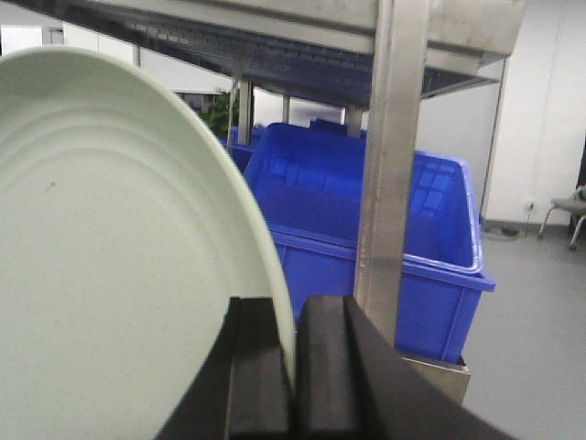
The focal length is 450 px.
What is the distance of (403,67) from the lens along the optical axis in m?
0.567

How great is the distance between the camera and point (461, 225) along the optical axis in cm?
83.4

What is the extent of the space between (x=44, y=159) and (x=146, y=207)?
0.173 ft

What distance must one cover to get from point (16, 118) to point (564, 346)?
8.636 feet

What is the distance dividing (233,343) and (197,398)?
0.019 meters

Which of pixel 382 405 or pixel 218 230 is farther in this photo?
pixel 218 230

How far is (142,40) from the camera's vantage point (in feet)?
3.261

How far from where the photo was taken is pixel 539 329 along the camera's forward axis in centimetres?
241.0

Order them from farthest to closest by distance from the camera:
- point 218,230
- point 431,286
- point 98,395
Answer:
point 431,286
point 98,395
point 218,230

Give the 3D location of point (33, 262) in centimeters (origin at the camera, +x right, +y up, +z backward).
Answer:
(-10.3, -2.3, -18.1)

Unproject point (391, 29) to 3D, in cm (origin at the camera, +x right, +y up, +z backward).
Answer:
(11.9, 21.0, -54.6)

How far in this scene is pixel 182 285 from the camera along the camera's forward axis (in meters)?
0.156

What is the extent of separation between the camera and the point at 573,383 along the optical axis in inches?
76.25

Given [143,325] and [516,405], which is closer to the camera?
[143,325]

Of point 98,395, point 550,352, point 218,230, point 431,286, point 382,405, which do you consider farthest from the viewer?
point 550,352

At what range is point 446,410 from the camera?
2.67 inches

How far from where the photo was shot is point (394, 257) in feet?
2.080

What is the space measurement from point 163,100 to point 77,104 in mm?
48

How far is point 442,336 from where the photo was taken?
72.0 cm

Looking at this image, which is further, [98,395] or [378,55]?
[378,55]

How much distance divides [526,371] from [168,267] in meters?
2.268

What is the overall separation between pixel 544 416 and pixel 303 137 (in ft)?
5.047

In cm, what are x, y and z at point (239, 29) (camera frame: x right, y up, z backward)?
(-6.4, 21.2, -54.9)
